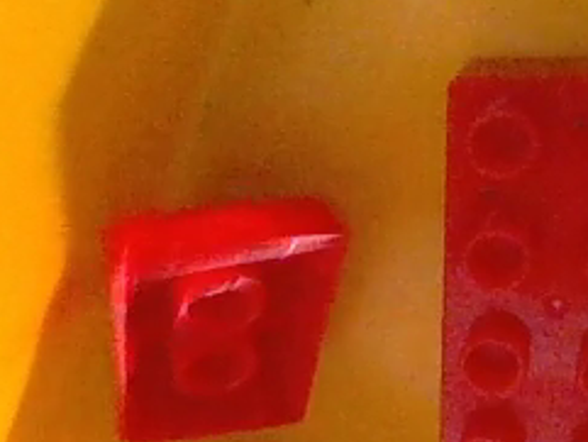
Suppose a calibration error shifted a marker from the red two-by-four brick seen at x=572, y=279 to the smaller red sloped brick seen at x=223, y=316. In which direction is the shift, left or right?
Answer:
left
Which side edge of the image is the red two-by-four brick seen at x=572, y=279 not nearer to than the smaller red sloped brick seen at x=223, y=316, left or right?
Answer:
left
